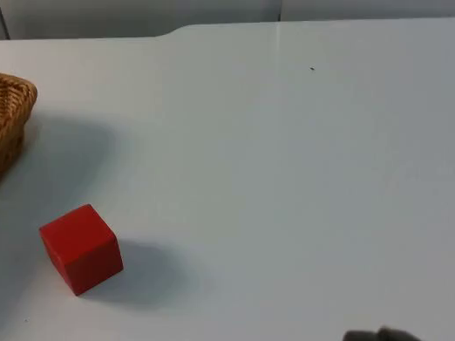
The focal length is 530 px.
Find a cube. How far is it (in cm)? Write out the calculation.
Location: (79, 248)
Opposite edges: (64, 215), (102, 281)
Size in the image = √((102 − 64)² + (281 − 215)²) = 76 px
Actual size ≈ 6.8 cm
Depth = focal length × actual size / size in the image = 530 × 6.8 / 76 = 47.4 cm
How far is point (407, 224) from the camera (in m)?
0.501
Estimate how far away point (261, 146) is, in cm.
58.4
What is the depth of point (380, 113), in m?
0.609
